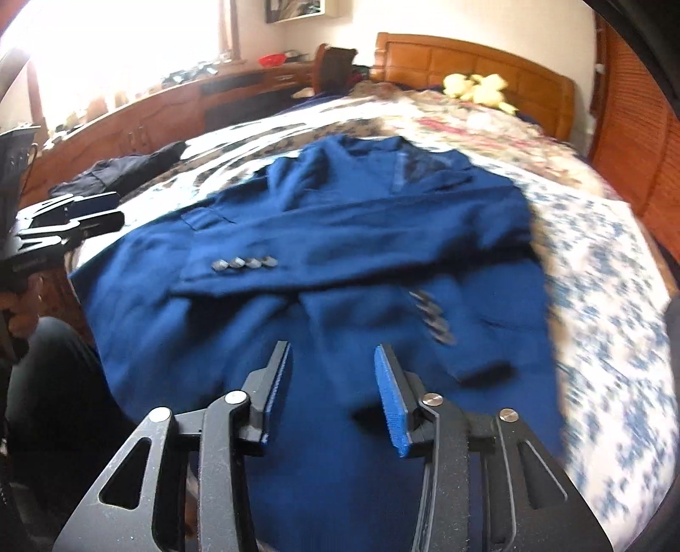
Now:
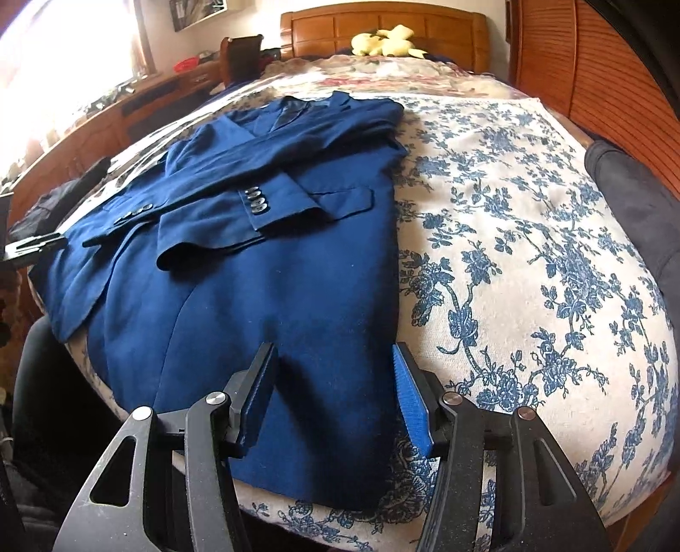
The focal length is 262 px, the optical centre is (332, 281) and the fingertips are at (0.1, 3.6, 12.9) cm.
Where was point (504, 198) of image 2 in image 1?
[609, 345]
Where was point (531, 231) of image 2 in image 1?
[621, 386]
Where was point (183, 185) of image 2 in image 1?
[321, 246]
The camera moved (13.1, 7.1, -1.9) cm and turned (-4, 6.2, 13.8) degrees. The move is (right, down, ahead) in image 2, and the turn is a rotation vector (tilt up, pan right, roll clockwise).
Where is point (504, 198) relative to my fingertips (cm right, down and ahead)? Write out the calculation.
Match in image 1: (609, 345)
Lens distortion: too large to triangulate
Depth by eye ≈ 22.1 cm
Right of the camera ≈ 18.0 cm
Down from the camera ≈ -8.7 cm
Offset = (right, down, depth) - fingertips = (18.0, -8.7, 22.1) - (0.1, 3.6, 12.9) = (17.9, -12.3, 9.2) cm
Between the fingers? no
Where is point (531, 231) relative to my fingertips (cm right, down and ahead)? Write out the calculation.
Match in image 1: (621, 386)
Lens distortion: too large to triangulate
Depth by eye ≈ 17.9 cm
Right of the camera ≈ 17.5 cm
Down from the camera ≈ -4.4 cm
Offset = (right, down, depth) - fingertips = (17.5, -4.4, 17.9) - (0.1, 3.6, 12.9) = (17.4, -8.0, 5.0) cm
Between the fingers? no
